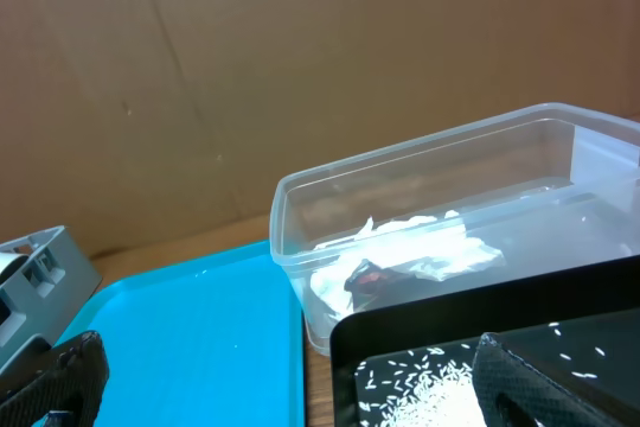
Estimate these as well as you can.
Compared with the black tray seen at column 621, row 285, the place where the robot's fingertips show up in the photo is lower.
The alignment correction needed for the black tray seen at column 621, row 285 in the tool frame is 9 inches to the right and 4 inches down.
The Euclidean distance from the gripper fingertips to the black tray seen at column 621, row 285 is 12 inches.
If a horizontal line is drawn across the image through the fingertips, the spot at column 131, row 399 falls below it.
